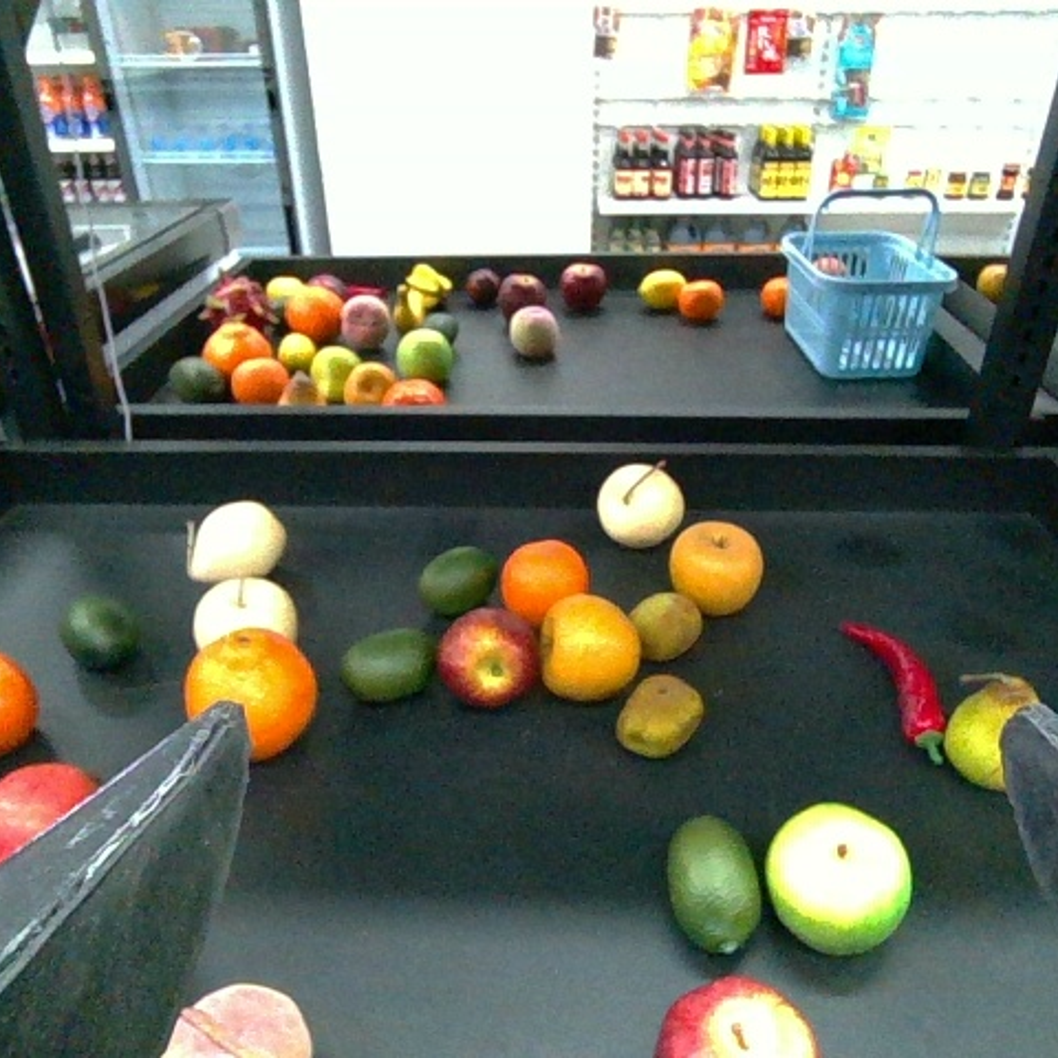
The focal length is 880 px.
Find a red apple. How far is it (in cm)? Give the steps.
Position in the image: (486, 653)
Edges: (488, 607), (488, 708)
Size in the image = 708 - 607 = 101 px
Real size: about 8.2 cm
Depth = focal length * real size / size in the image = 880 * 8.2 / 101 = 71.4 cm
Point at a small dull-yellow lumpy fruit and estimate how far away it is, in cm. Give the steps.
Position in the image: (657, 715)
Edges: (635, 754), (684, 681)
Size in the image = sqrt((684 - 635)^2 + (754 - 681)^2) = 88 px
Real size: about 6.8 cm
Depth = focal length * real size / size in the image = 880 * 6.8 / 88 = 68.0 cm
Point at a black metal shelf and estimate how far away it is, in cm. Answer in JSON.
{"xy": [505, 884], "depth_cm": 57.5}
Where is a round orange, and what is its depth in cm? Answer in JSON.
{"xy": [543, 578], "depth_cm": 78.1}
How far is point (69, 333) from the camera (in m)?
0.96
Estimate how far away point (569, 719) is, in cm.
70.5
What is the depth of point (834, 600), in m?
0.85
